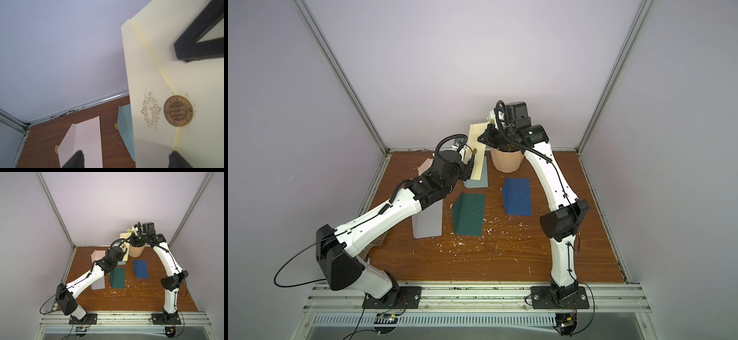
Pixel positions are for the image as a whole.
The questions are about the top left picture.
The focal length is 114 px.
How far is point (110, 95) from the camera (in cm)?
55.5
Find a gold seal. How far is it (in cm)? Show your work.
Location: (178, 111)
Endpoints: (163, 111), (192, 111)
Apparent size = 192 - 163 = 29 px
Physical size ≈ 2.3 cm
Distance = focal length · physical size / apparent size = 114 · 2.3 / 29 = 9.0 cm
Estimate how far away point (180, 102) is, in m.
0.093
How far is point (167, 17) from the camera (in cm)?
11.1
